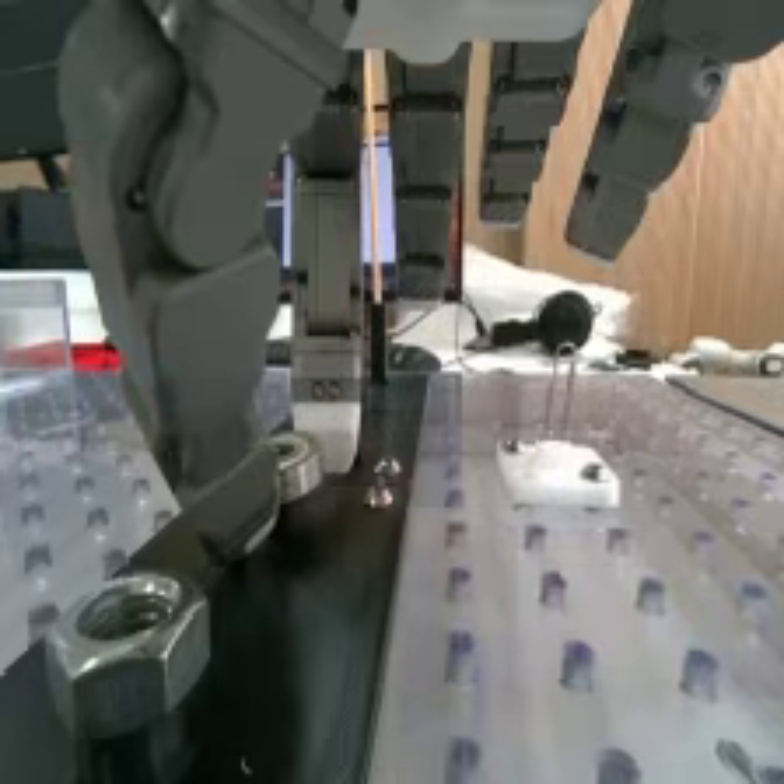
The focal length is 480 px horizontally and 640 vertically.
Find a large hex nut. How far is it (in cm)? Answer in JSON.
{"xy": [127, 652], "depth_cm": 6.1}
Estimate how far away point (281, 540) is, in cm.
12.9
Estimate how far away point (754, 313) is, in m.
2.517
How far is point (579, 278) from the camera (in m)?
2.410
